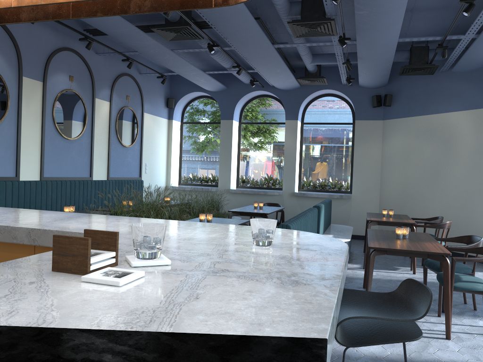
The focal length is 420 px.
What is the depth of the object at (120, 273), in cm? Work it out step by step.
Edges: (81, 280), (170, 261)
True size ≈ 26.2 cm
Size in pixels = √((170 - 81)² + (280 - 261)²) = 91 px
Distance = focal length × true size / size in pixels = 420 × 26.2 / 91 = 120.9 cm
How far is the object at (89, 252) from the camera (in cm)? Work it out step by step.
Edges: (52, 250), (118, 250)
True size ≈ 19.6 cm
Size in pixels = 118 - 52 = 66 px
Distance = focal length × true size / size in pixels = 420 × 19.6 / 66 = 124.7 cm
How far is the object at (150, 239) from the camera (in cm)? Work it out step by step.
Edges: (148, 222), (148, 259)
True size ≈ 11.3 cm
Size in pixels = 259 - 222 = 37 px
Distance = focal length × true size / size in pixels = 420 × 11.3 / 37 = 128.3 cm
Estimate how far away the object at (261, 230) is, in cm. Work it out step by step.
Edges: (263, 218), (263, 246)
True size ≈ 11.2 cm
Size in pixels = 246 - 218 = 28 px
Distance = focal length × true size / size in pixels = 420 × 11.2 / 28 = 168.0 cm
